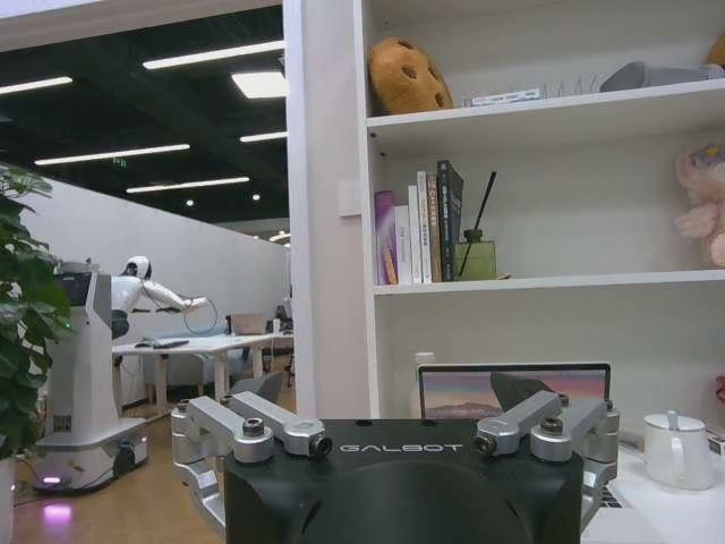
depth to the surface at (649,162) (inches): 40.2
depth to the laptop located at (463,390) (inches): 28.2
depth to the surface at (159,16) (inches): 53.8
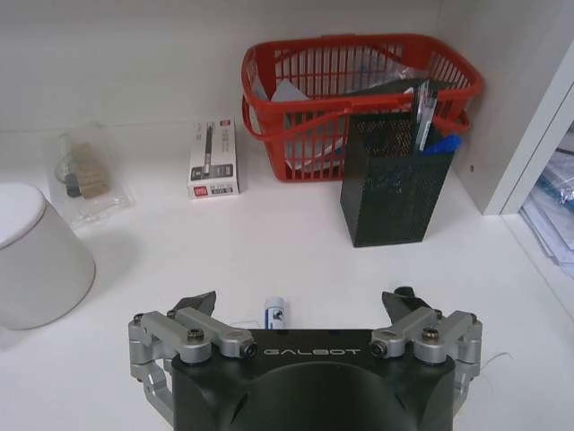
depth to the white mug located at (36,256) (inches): 10.7
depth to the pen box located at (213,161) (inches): 16.8
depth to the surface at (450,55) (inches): 16.2
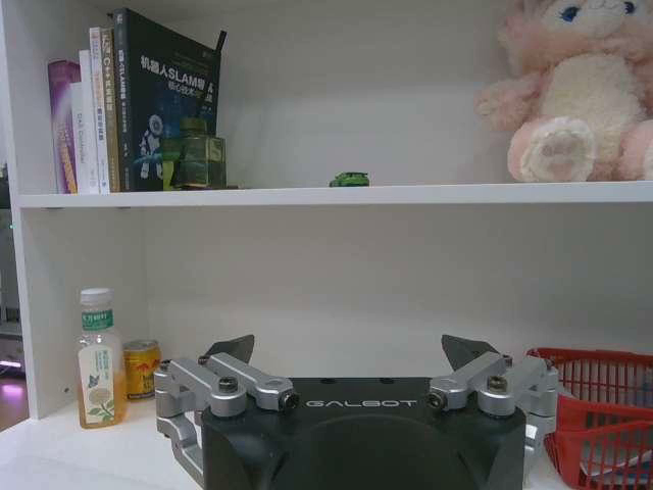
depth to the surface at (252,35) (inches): 27.1
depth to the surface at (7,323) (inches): 99.8
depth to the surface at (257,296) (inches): 29.1
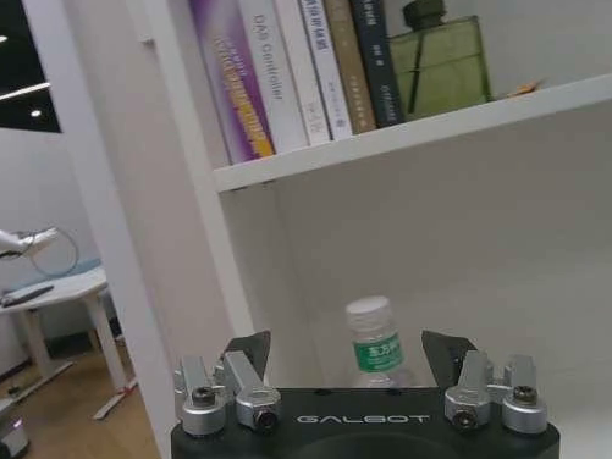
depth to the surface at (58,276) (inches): 142.6
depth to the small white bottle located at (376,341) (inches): 16.0
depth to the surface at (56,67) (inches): 24.6
